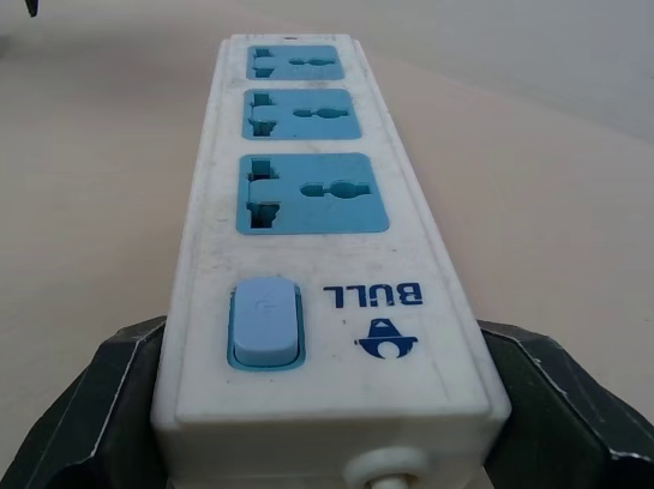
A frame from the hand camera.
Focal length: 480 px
If the light blue switch were laid flat and centered on top of the power strip, would it overhang the edges?
no
With a single light equally far from each, which of the power strip or the light blue switch would shade a tinier patch of the surface behind it?
the light blue switch
